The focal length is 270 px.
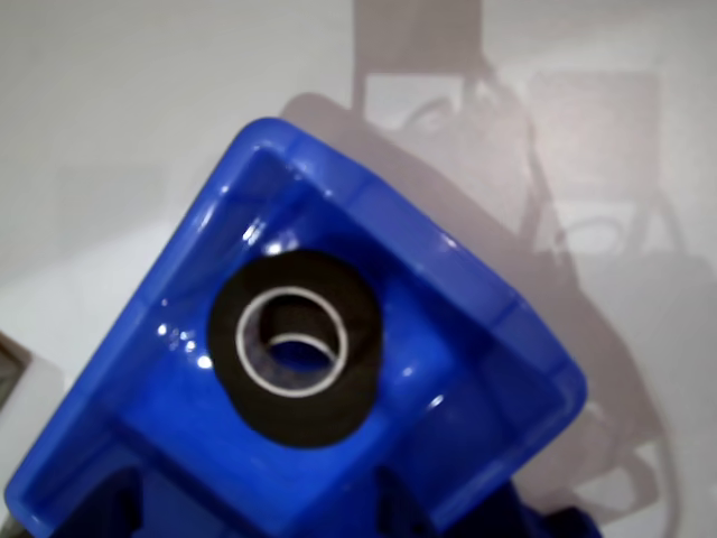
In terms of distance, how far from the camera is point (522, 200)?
0.548ft

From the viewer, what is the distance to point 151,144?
180 millimetres

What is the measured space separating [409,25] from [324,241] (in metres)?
0.128

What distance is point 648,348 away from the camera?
0.591 feet

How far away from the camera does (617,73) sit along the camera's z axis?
147 mm

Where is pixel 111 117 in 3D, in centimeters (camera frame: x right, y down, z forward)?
(-15.6, -9.9, 17.8)

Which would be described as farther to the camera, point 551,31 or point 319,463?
point 319,463

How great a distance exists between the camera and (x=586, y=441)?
199mm

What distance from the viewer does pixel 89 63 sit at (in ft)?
0.556

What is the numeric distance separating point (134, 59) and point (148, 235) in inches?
4.32

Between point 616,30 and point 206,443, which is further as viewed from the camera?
point 206,443

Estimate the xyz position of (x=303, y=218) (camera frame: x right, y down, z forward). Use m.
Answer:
(-0.029, -0.031, 0.171)

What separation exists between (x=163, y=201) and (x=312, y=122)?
115 millimetres

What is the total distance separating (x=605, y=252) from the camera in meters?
0.169

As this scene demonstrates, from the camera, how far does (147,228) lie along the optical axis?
7.63 inches

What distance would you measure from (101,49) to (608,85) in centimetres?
30.0

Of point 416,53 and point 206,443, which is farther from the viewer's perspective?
point 206,443

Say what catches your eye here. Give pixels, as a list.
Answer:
- stacked rolls (337, 416)
